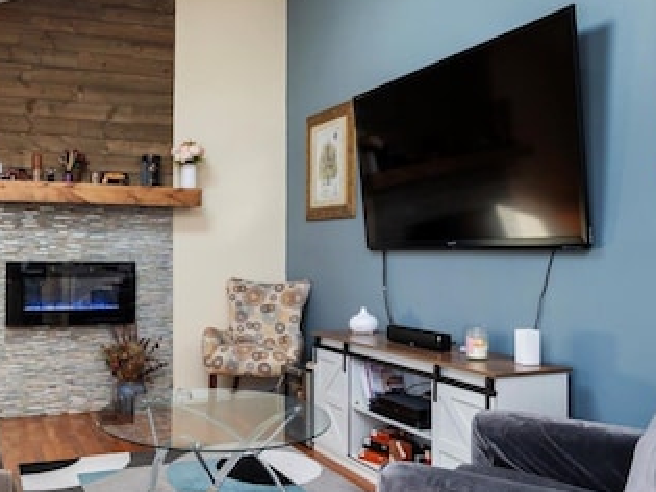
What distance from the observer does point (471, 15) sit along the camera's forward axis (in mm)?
3393

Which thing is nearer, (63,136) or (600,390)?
(600,390)

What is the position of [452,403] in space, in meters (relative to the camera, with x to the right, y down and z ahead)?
(0.50, 0.66, 2.84)

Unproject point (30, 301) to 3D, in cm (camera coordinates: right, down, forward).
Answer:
(-208, 39, 421)

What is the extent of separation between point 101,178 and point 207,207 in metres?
0.83

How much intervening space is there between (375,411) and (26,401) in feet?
8.16

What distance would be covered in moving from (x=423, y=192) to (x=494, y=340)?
82 centimetres

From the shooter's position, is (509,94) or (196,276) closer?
(509,94)

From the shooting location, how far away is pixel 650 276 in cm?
259

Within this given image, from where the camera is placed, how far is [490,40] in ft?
9.93

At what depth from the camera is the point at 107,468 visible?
321 cm

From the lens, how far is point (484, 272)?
3298 millimetres

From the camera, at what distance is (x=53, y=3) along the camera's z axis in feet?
14.2

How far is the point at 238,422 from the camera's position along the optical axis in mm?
2830

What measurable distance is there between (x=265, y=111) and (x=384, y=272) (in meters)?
1.79

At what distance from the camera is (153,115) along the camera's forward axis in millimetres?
4659

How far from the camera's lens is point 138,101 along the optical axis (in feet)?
15.1

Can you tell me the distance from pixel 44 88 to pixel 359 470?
3.26 m

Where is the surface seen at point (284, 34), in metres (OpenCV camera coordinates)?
(-0.37, -1.65, 5.12)

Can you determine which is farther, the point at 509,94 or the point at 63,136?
the point at 63,136

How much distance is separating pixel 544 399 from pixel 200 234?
2798mm
